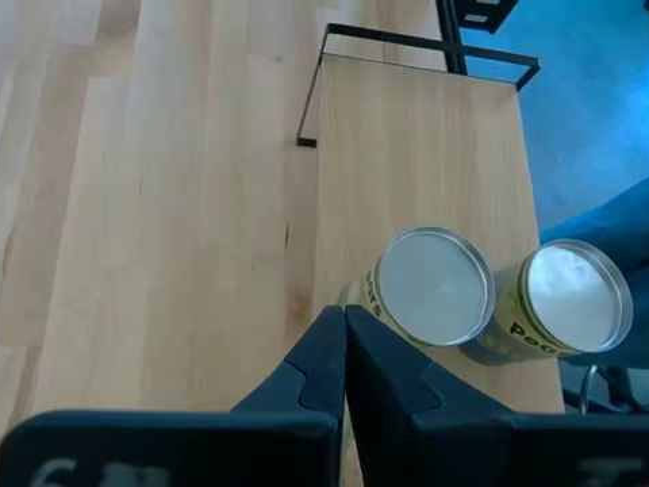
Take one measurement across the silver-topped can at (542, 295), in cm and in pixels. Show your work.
Physical size ≈ 6.5 cm
Edge pixels: (537, 250), (550, 358)
Size in the image = √((550 - 537)² + (358 - 250)²) = 109 px
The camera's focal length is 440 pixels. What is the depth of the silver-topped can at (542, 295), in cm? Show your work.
Distance = focal length × physical size / size in the image = 440 × 6.5 / 109 = 26.2 cm
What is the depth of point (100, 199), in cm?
47.7
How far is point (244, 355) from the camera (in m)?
0.448
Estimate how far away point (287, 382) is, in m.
0.067
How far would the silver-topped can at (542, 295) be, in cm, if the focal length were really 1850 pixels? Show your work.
Distance = focal length × physical size / size in the image = 1850 × 6.5 / 109 = 110.3 cm
